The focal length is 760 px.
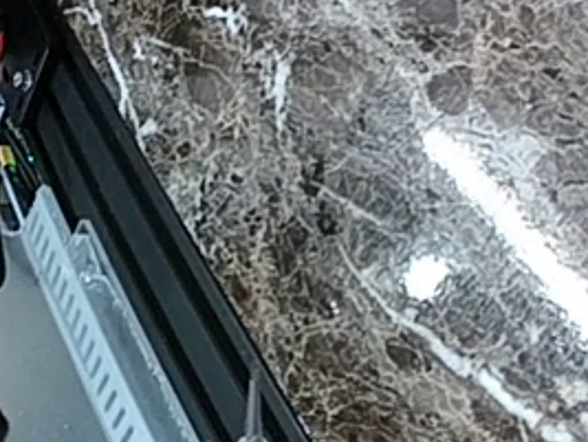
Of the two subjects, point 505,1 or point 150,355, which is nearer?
point 505,1

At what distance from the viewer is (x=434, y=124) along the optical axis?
9.14 inches

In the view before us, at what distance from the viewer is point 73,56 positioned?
0.41m

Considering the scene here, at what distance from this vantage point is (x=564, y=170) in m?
0.20

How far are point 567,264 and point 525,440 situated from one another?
0.173ft

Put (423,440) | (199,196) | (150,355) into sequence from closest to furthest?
(423,440) < (199,196) < (150,355)

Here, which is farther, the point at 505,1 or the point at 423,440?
the point at 423,440

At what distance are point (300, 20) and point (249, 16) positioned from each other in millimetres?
30

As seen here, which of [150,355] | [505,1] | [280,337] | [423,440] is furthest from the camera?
[150,355]

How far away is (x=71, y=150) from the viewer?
16.07 inches

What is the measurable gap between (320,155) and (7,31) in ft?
0.96

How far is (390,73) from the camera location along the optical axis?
0.803 ft

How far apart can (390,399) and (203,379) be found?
103 mm

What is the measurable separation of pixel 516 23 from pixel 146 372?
0.23m

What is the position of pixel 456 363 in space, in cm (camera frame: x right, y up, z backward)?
(5.0, -4.3, -22.5)

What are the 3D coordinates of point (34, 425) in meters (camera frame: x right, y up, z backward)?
(-0.164, -0.130, -0.447)

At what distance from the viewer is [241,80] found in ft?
0.99

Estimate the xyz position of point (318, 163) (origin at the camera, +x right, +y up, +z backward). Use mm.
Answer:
(9, 20, -270)

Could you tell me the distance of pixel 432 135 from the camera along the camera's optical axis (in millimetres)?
233

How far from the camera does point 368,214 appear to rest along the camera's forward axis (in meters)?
0.25

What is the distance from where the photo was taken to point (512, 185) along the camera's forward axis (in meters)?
0.21

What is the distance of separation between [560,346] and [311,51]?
5.45 inches
